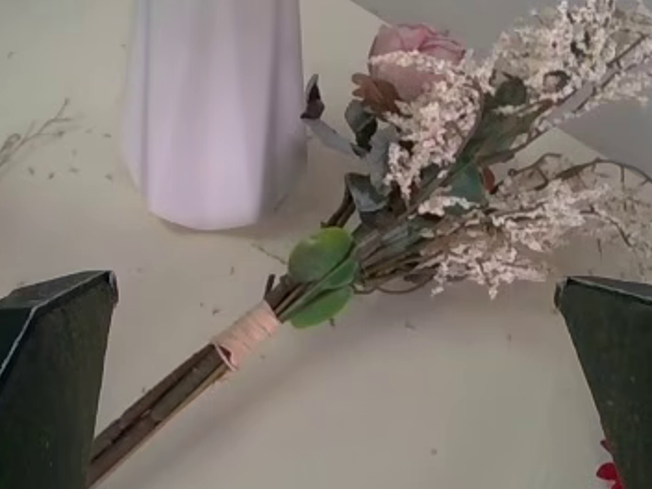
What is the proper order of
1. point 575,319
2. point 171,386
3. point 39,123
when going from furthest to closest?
point 39,123, point 171,386, point 575,319

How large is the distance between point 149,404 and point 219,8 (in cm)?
12.8

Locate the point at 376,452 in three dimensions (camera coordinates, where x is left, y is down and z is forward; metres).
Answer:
(-0.017, 0.072, 0.257)

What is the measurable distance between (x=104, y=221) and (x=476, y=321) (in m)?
0.157

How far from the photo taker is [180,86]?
0.251 m

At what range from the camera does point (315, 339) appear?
11.01 inches

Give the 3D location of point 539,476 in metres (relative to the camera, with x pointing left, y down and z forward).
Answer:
(-0.075, 0.082, 0.265)

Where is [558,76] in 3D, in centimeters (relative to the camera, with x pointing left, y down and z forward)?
(-7.8, -5.6, 25.0)

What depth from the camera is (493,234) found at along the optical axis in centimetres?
26.9

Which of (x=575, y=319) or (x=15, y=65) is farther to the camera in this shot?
(x=15, y=65)

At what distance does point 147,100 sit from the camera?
0.849 feet

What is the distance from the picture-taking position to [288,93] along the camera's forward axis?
0.918ft

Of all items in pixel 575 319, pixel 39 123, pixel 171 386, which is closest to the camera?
pixel 575 319

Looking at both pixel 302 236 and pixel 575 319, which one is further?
pixel 302 236

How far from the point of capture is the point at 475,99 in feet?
0.808

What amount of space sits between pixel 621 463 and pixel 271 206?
230mm

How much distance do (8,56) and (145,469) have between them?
0.745ft

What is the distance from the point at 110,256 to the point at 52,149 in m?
0.066

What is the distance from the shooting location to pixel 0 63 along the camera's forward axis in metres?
0.351

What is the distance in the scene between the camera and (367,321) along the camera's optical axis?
28.9cm

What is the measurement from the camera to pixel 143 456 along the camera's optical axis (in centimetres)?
24.1

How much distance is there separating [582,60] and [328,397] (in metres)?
0.145

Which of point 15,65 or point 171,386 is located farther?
point 15,65
